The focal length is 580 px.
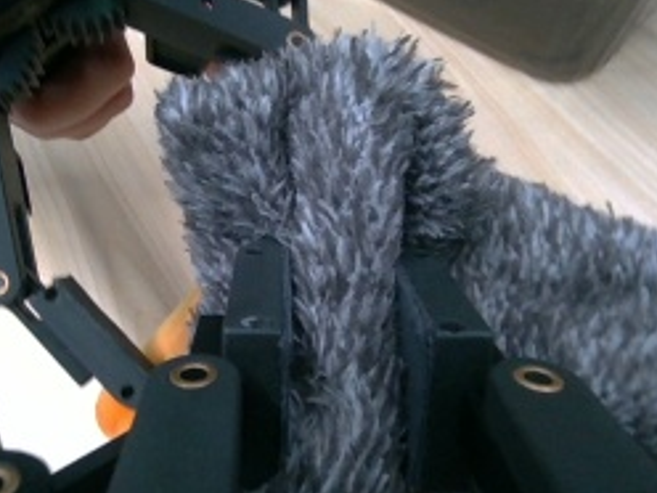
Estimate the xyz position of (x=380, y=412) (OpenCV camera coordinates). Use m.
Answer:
(0.007, 0.023, 0.080)

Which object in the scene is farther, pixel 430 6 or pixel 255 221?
pixel 430 6

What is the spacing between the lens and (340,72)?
0.280 feet

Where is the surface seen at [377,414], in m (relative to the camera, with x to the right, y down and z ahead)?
(0.006, 0.023, 0.079)

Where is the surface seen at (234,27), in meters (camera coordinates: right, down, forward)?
(-0.023, -0.053, 0.137)

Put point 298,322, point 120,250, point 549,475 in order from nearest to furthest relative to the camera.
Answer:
point 549,475 < point 298,322 < point 120,250

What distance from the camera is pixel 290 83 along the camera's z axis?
3.59 inches

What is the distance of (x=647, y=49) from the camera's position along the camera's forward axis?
31.5 centimetres

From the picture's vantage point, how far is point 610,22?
267 mm

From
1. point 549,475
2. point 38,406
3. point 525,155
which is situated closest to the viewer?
point 549,475

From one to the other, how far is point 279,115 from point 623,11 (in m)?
0.233

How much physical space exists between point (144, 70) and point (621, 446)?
30.1 centimetres

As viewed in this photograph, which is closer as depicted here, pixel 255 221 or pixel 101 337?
pixel 255 221

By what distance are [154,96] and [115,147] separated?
0.036 meters

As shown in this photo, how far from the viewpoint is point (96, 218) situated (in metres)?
0.260

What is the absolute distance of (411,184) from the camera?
92 mm

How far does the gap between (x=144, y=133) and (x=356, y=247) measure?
9.04 inches

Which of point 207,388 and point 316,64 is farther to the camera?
point 316,64

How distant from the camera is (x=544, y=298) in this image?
9.9cm

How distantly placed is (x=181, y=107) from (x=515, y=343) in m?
0.067

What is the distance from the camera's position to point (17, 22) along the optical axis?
0.124 metres

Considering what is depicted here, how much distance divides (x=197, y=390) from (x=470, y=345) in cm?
3.3

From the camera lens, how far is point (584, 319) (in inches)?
3.89
